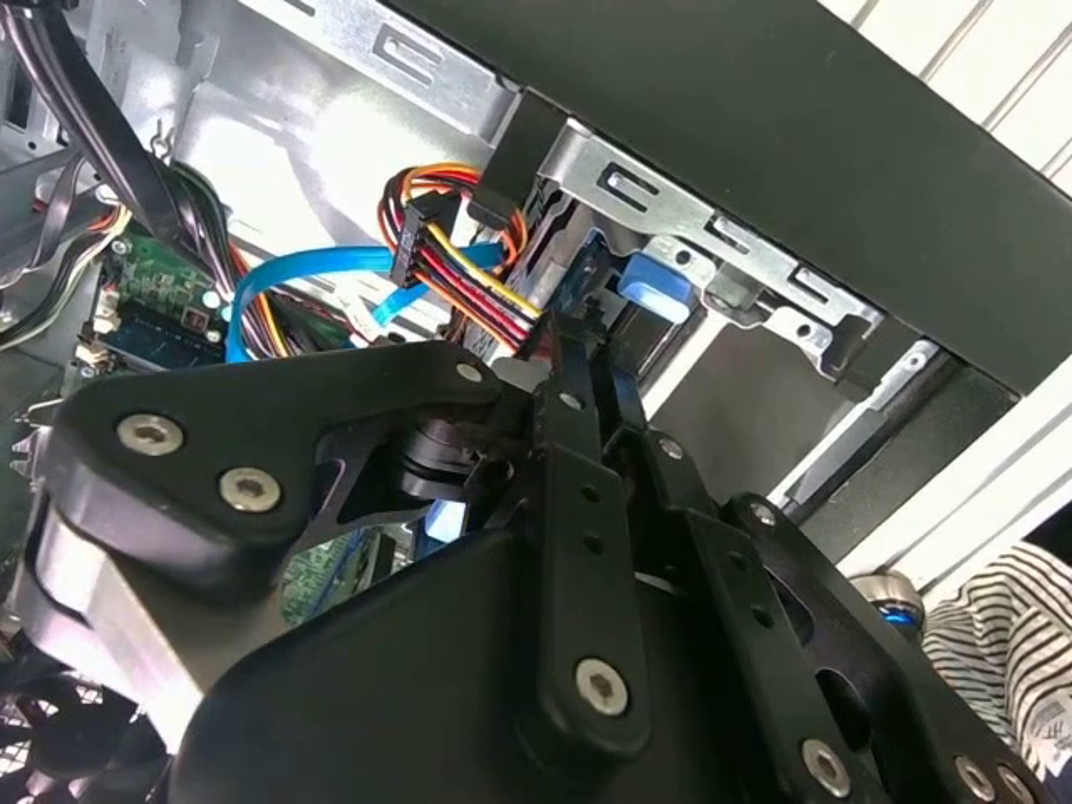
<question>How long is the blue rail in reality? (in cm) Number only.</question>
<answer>1.7</answer>
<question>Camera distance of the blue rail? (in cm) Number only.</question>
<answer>14.7</answer>
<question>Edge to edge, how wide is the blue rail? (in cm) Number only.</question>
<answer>1.0</answer>
